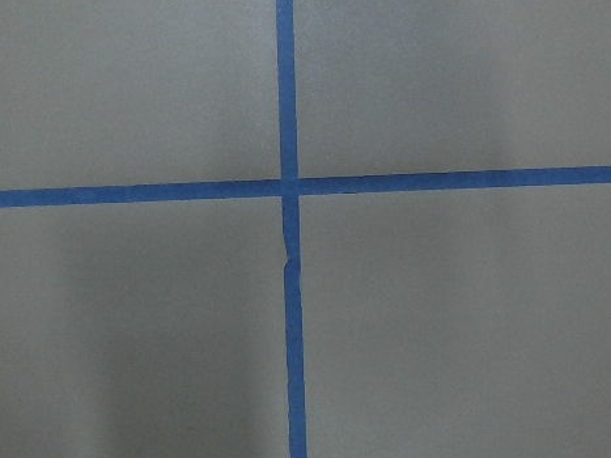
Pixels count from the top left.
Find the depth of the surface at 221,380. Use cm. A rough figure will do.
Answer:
35 cm.
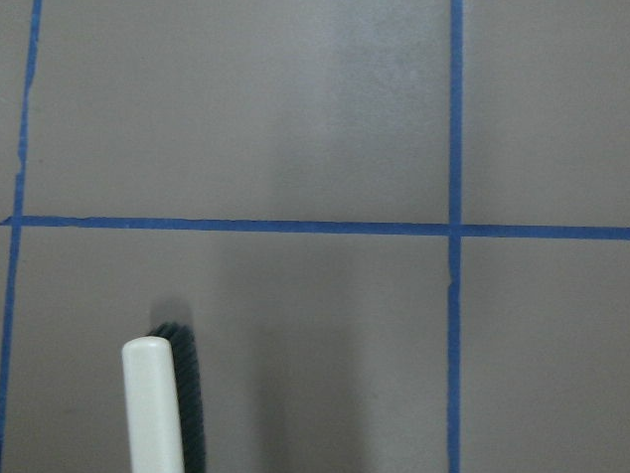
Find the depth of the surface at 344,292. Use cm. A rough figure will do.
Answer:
39 cm.
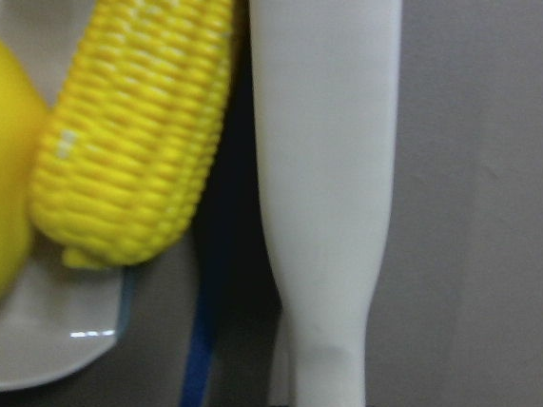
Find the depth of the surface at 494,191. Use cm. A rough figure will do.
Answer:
18 cm.
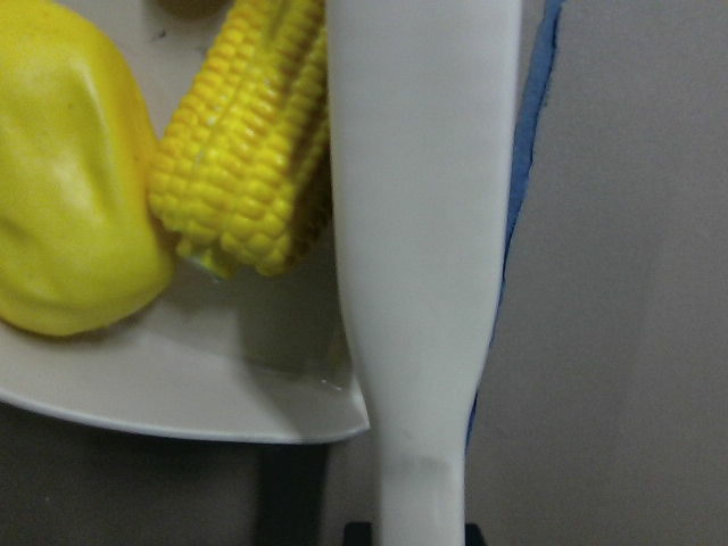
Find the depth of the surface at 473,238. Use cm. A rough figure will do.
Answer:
11 cm.
